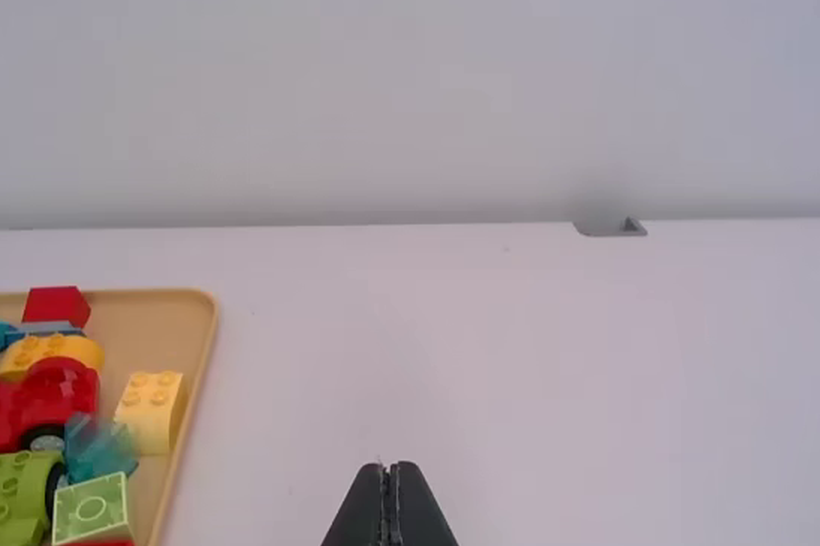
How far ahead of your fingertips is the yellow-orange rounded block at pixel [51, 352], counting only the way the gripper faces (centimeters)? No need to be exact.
24 centimeters

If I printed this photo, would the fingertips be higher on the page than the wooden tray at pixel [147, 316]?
Nope

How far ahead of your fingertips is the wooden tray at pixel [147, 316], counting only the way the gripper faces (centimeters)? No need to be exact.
31 centimeters

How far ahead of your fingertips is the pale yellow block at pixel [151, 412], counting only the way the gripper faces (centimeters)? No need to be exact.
19 centimeters

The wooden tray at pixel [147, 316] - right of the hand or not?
Nope

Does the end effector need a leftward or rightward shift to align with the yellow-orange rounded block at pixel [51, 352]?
Left

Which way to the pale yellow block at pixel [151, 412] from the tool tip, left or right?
Left

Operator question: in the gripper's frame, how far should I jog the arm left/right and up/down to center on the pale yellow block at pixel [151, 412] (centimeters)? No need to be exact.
13 centimeters left, 14 centimeters down

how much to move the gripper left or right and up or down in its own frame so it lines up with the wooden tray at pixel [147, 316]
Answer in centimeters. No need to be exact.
18 centimeters left, 14 centimeters down

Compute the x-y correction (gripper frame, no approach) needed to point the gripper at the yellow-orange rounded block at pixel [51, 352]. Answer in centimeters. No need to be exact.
21 centimeters left, 13 centimeters down

